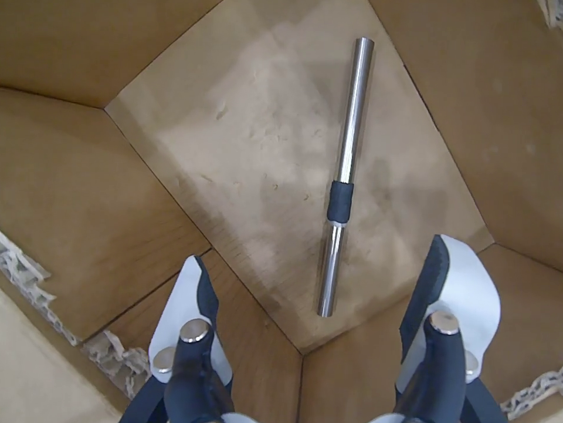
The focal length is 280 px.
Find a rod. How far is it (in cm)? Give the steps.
Pixel: (348, 162)
Opposite edges: (323, 317), (363, 37)
Apparent size = √((363 − 323)² + (317 − 37)²) = 283 px
Actual size ≈ 23.4 cm
Distance from the camera = focal length × actual size / apparent size = 280 × 23.4 / 283 = 23.2 cm
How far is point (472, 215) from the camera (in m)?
0.254
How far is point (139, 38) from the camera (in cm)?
18.8
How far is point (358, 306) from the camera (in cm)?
28.1
